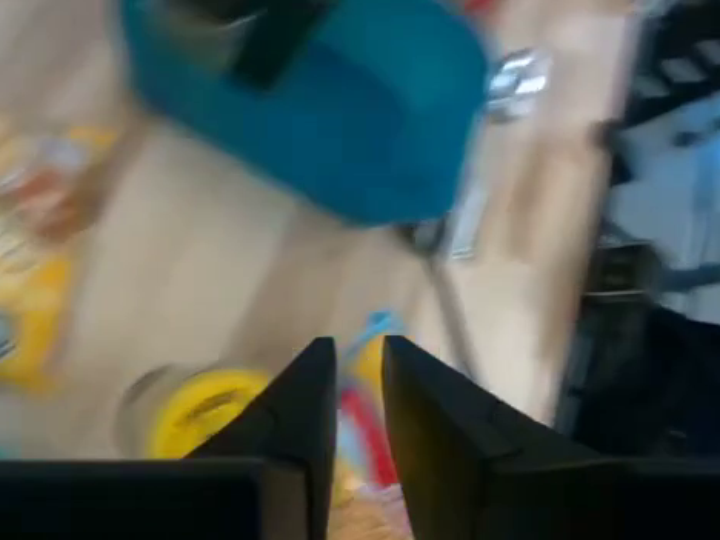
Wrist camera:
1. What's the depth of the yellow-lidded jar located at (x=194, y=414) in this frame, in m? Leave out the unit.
0.144
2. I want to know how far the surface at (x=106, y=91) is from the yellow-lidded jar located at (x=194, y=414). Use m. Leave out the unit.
0.192
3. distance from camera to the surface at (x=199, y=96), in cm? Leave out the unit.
22.9
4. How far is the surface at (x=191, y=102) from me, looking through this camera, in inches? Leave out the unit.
9.3
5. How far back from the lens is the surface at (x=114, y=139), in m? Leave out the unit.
0.248
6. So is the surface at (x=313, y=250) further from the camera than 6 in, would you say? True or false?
true
